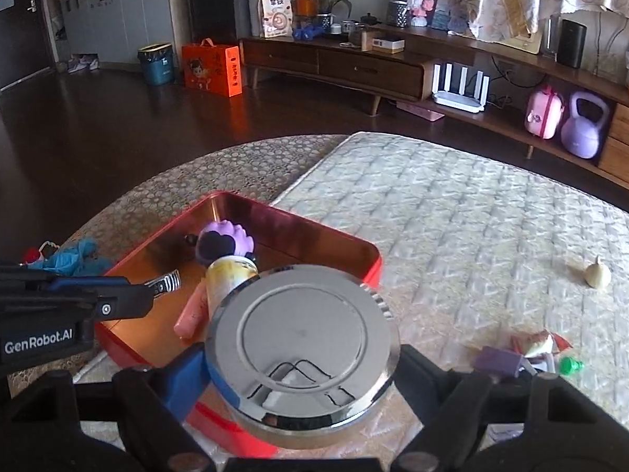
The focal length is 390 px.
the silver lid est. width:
0.06 m
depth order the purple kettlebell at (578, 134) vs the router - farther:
The router
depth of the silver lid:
0.11 m
